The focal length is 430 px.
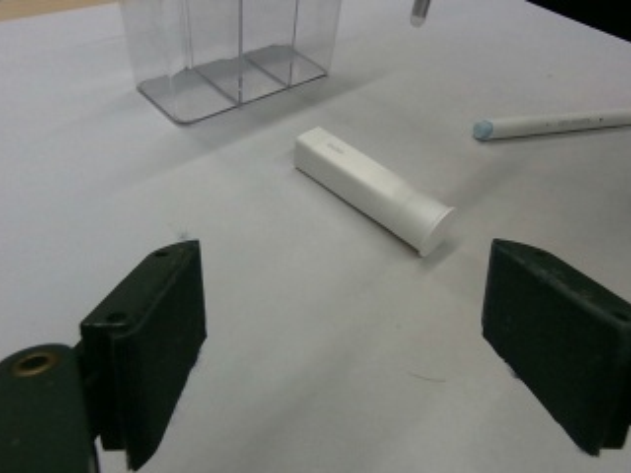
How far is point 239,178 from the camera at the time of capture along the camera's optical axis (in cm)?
23.0

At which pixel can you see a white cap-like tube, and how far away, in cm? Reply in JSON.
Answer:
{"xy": [375, 188], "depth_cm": 20.7}

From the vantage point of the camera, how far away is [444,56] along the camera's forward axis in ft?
1.202

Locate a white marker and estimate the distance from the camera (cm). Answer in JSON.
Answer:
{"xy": [559, 123], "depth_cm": 29.1}

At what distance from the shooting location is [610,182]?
26.9 centimetres

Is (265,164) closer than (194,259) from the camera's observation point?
No

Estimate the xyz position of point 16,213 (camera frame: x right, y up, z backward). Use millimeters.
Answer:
(-138, 10, -195)

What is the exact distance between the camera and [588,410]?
2.87 inches

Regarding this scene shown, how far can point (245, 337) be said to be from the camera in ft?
0.549

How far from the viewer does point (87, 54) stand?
0.299m

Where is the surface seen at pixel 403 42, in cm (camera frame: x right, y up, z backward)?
(7.7, 17.1, -37.5)

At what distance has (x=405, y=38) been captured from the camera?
1.247 ft

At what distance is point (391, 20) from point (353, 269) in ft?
1.006

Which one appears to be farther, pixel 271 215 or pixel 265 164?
pixel 265 164

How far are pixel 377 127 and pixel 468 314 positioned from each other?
142 millimetres

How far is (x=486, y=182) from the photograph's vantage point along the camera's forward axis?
0.832ft

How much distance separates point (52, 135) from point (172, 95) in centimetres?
7.0

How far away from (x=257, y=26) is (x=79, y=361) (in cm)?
22.4

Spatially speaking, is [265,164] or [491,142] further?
[491,142]
